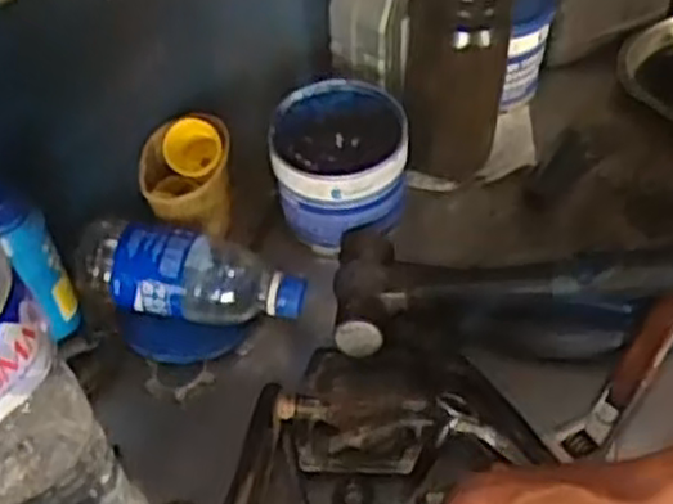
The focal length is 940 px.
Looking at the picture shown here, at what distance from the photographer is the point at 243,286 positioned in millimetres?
670

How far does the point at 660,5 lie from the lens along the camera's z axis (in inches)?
32.98

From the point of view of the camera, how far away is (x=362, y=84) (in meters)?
0.720

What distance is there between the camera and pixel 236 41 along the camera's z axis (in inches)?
28.09

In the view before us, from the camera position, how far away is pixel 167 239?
667mm

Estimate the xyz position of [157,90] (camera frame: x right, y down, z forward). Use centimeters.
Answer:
(-13.2, -11.9, 71.1)

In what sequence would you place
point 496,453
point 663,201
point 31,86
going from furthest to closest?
point 663,201 > point 31,86 > point 496,453

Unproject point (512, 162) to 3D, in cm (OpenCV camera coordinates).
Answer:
(14.4, -7.3, 76.9)

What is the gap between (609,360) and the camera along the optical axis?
63.3 centimetres

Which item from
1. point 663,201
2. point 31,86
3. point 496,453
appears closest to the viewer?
point 496,453

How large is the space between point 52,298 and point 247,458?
18.4cm

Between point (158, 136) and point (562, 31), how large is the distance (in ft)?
1.200

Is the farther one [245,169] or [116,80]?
[245,169]

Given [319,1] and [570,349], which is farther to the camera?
[319,1]

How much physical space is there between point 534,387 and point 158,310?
27.3cm

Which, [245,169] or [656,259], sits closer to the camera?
[656,259]

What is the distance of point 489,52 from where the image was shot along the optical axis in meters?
0.692

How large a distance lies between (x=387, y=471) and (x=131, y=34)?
1.147 ft

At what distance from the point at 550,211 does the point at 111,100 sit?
13.49 inches

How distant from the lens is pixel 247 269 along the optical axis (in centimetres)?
68.1

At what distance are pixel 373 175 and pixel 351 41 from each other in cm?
12.3

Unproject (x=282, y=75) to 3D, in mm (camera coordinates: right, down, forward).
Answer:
(-42, -139, 754)

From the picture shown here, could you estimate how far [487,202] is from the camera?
767 mm
